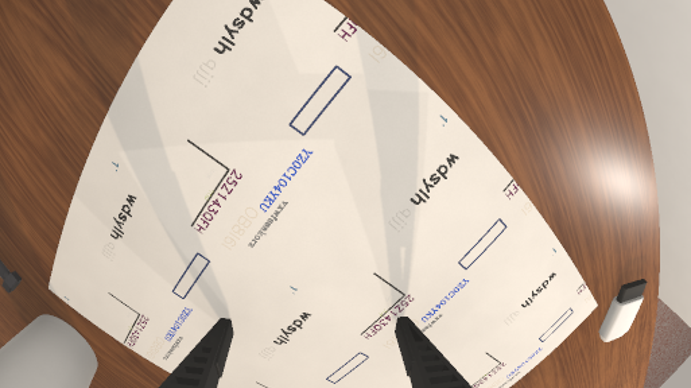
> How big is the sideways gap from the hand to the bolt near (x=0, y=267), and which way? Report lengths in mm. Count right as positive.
-201
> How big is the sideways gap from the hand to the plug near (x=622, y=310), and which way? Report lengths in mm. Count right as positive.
219
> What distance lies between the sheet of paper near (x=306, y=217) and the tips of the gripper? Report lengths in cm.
5.8
